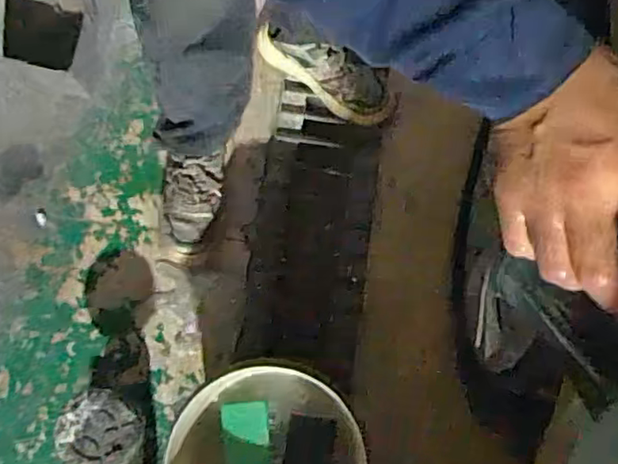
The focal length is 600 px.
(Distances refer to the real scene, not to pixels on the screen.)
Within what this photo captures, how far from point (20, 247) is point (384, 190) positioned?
71.3 centimetres

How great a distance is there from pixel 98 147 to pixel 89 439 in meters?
0.575

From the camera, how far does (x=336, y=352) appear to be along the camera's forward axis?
3.629 ft

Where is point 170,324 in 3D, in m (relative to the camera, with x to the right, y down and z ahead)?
(-0.255, 0.169, 1.107)

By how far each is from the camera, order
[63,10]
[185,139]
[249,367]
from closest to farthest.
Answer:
[249,367] → [185,139] → [63,10]

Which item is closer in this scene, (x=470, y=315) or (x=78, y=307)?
(x=470, y=315)

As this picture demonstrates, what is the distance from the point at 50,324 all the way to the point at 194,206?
1.232 feet

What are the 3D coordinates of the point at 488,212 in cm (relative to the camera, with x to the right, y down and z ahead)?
(28.0, -3.0, 93.0)

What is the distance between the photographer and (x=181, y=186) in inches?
40.12

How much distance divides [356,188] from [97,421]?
62.3cm

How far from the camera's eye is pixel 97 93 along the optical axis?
4.074 feet

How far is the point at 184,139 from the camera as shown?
3.191 ft

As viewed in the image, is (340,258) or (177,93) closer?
(177,93)

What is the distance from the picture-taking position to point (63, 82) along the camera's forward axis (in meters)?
1.230

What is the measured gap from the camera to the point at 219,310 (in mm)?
1113

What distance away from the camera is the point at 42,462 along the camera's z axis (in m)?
1.075

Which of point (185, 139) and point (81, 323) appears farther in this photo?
point (81, 323)

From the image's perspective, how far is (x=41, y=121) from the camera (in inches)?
48.30

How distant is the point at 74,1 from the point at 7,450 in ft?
2.966

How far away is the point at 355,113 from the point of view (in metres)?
1.133

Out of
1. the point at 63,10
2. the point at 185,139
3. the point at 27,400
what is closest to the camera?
the point at 185,139

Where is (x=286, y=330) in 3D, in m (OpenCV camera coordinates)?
(-0.042, 0.184, 1.122)

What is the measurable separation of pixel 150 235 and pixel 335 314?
0.385 metres
